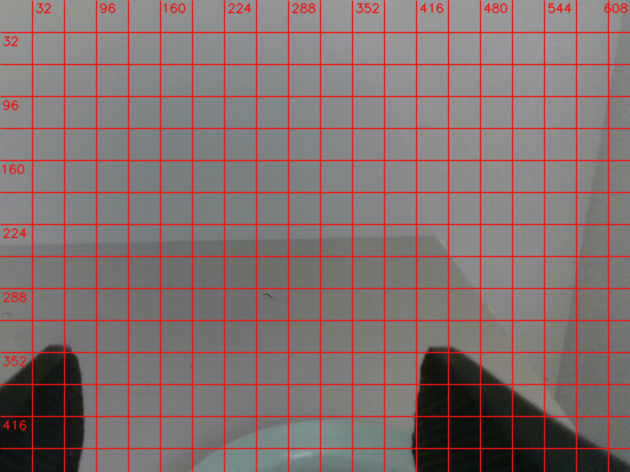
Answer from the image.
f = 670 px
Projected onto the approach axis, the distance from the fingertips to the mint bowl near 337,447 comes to 7.8 inches.
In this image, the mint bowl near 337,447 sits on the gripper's right.
